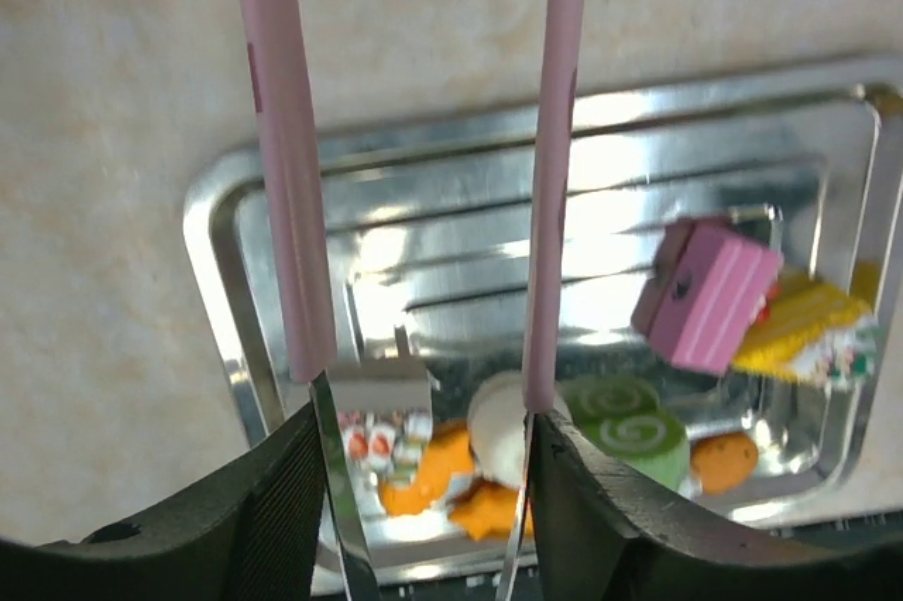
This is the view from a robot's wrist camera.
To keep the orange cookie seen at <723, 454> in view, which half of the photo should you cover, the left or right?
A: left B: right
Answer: A
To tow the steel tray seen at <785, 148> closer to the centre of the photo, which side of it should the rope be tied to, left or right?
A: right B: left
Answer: B
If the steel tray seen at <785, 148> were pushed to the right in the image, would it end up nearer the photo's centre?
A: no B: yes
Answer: A
